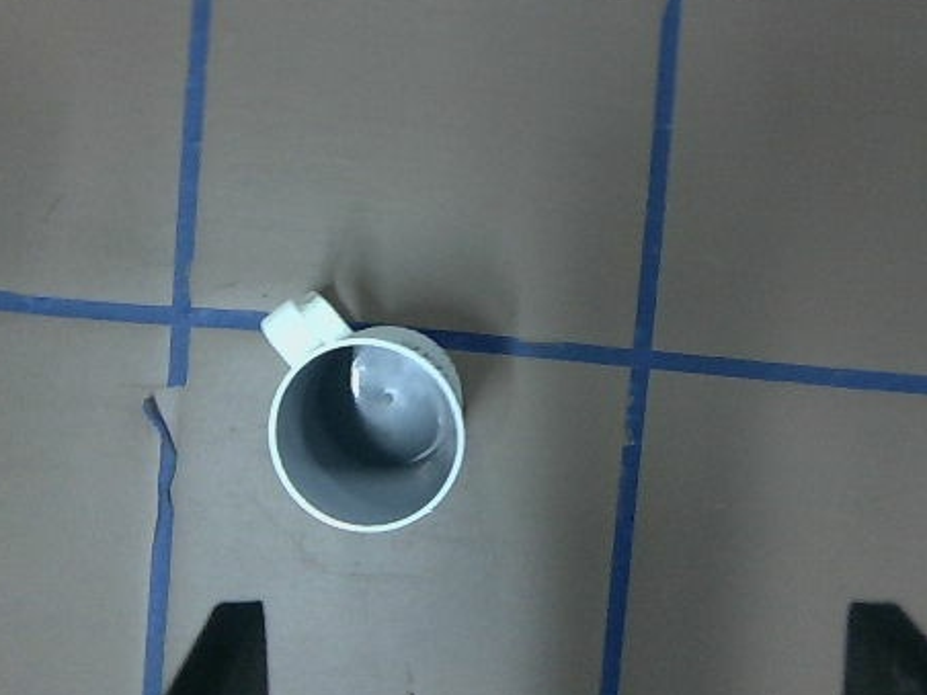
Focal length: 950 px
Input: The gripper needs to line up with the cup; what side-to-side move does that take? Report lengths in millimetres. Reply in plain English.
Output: In the left-right direction, the cup is displaced from the claw by 71 mm to the left.
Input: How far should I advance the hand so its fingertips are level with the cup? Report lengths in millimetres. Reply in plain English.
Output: The forward offset of the cup from the gripper's fingertips along the approach axis is 330 mm.
